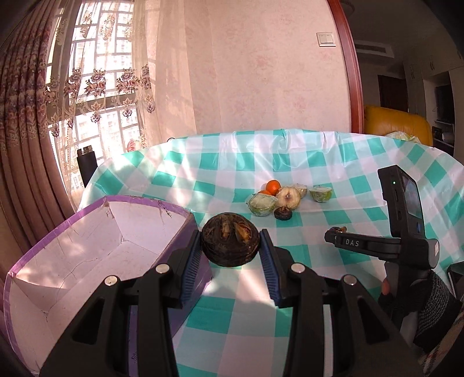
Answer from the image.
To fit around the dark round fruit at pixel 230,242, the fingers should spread 3.6 cm.
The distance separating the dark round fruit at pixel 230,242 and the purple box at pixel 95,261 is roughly 35.8 cm.
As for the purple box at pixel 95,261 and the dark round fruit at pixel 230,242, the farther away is the purple box.
